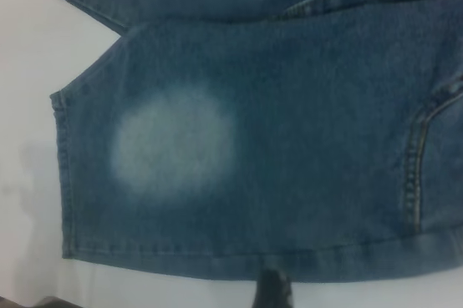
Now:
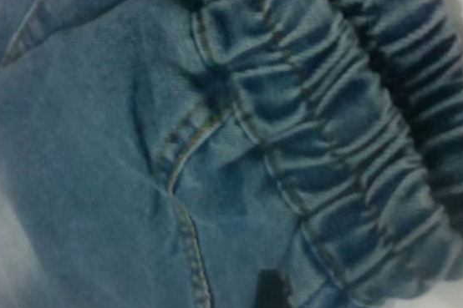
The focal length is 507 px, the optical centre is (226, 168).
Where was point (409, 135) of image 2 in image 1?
out of view
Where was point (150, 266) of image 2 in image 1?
[366, 176]
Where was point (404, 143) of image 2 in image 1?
out of view
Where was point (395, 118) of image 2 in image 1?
out of view
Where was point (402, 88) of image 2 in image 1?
out of view
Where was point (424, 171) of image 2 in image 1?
out of view
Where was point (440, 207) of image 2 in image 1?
out of view
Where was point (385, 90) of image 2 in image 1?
out of view
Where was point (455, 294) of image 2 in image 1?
out of view
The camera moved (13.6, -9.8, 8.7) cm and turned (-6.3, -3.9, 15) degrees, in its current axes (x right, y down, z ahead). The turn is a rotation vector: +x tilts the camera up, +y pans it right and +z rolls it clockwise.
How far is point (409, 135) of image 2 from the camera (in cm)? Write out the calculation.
Match in image 1: out of view, so can't triangulate
Depth: about 13.5 cm
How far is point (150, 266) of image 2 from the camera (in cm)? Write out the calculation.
Match in image 1: (366, 176)
Lens distortion: small
With the camera's turn undone = (366, 176) rotated by (6.3, 3.9, -15) degrees = (395, 78)
Disparity in x = 395 - 150 = 245 px
Pixels from centre = 395 - 226 = 169 px
Depth = (focal length * move right - pixels from centre * move ahead) / disparity = (507 * 13.6 - 169 * 8.7) / 245 = (6895.2 - 1470.3) / 245 = 5424.9 / 245 = 22.1 cm
